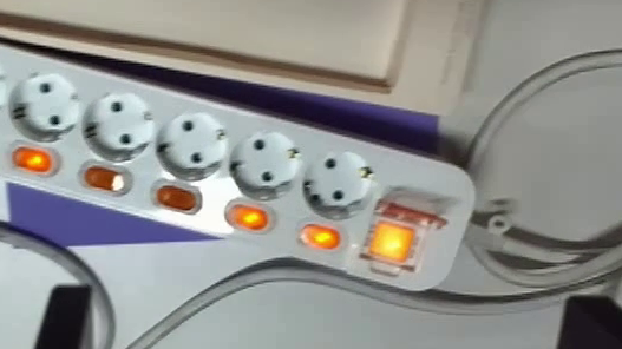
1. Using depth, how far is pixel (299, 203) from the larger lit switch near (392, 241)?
They're about 2.2 in apart.
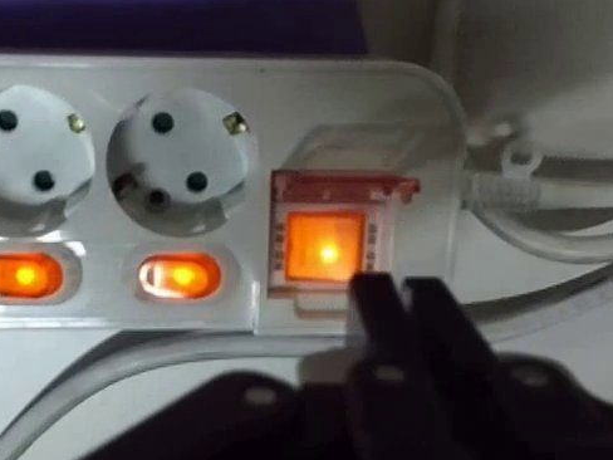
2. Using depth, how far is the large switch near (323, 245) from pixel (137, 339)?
They're about 2.9 in apart.
